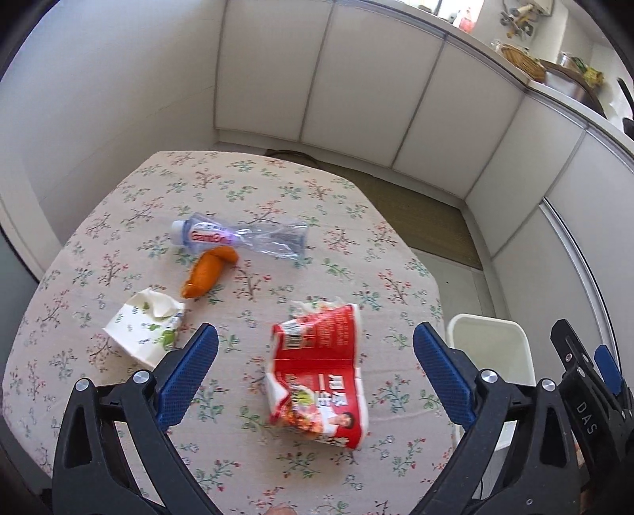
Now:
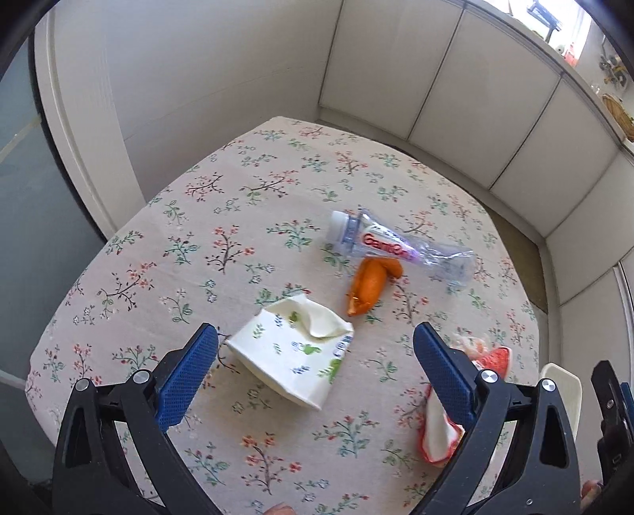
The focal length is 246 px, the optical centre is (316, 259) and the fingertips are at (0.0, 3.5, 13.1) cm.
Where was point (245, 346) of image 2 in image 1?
[111, 330]
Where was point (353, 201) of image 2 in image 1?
[203, 209]
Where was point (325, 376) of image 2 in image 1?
[159, 343]
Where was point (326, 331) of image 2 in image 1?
[163, 312]
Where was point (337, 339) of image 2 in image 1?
[172, 316]
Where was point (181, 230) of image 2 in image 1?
[83, 262]
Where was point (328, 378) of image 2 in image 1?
[161, 344]
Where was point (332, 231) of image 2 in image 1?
[175, 237]
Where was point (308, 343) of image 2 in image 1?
[154, 323]
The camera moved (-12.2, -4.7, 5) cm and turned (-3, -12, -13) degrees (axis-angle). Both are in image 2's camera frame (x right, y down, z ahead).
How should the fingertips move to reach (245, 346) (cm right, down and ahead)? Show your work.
In image 1: (111, 330)
Lens distortion: large, but it mostly cancels out here
With the camera's turn undone = (111, 330) rotated by (3, 12, 13) degrees = (180, 272)
Parallax in y = 272 - 346 = -74 px
Pixels from centre = 272 - 259 = 13 px
Depth = (focal length * move down - pixels from centre * move ahead) / parallax = (246 * (-4.7) - 13 * 5) / (-74) = (-1156.2 - 65) / (-74) = -1221.2 / (-74) = 16.5 cm
Right of the camera ≈ -5.2 cm
Down from the camera ≈ 6.4 cm
From the fingertips = (right, down, depth) - fingertips = (-5.2, 6.4, 16.5) - (0.0, 3.5, 13.1) = (-5.2, 2.9, 3.4) cm
Between the fingers? no
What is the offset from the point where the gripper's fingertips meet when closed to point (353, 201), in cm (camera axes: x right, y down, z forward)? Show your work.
In image 1: (203, 209)
Lens distortion: too large to triangulate
Depth ≈ 30.8 cm
Right of the camera ≈ 4.8 cm
Down from the camera ≈ -7.4 cm
From the fingertips = (right, down, depth) - fingertips = (4.8, -7.4, 30.8) - (0.0, 3.5, 13.1) = (4.8, -10.9, 17.7) cm
Between the fingers? no
